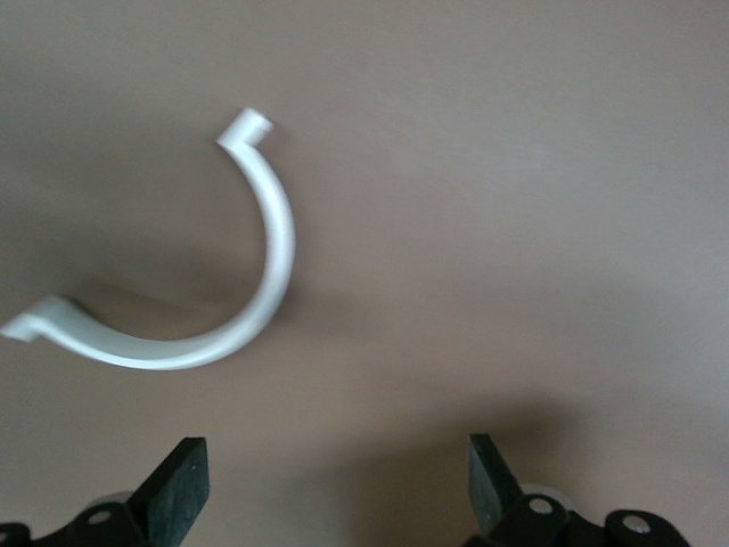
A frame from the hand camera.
Work out how much the end effector should move sideways and vertically to point at the white curved strip at (54, 318). Use millimetres. No need to be exact.
=> 176 left, 30 up
